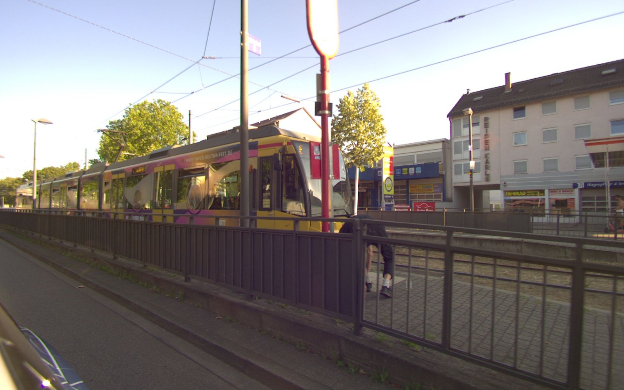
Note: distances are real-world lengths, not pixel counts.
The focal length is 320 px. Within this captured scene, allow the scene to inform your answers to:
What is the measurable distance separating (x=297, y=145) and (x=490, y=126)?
111 feet

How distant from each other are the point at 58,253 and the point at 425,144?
36.8m

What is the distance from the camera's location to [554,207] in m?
31.5

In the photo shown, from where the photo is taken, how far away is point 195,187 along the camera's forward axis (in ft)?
31.0

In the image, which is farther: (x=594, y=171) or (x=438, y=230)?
(x=594, y=171)

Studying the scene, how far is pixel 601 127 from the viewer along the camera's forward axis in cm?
2863

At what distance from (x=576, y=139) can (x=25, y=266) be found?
38.9 meters

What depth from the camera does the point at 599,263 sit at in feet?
24.9

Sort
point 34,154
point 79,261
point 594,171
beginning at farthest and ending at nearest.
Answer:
point 594,171 → point 34,154 → point 79,261

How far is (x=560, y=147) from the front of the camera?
30549 mm

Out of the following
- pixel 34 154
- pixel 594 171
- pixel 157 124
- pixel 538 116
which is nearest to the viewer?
pixel 34 154

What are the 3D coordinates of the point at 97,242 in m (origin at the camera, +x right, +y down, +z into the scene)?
(-4.58, 1.04, 7.09)

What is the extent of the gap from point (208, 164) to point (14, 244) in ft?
25.6

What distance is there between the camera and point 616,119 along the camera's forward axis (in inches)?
1107

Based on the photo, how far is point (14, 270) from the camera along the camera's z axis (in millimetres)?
7181

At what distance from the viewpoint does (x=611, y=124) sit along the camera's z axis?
2824 centimetres

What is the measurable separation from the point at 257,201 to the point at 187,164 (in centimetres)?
341

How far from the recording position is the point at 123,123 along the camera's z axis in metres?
47.7

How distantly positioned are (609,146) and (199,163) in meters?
21.8

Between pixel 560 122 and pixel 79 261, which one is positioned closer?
pixel 79 261

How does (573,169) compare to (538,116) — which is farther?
(538,116)

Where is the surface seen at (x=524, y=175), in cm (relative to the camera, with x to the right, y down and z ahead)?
(2169, -180, 3244)

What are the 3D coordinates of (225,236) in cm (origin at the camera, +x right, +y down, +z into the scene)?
(-208, 105, 826)
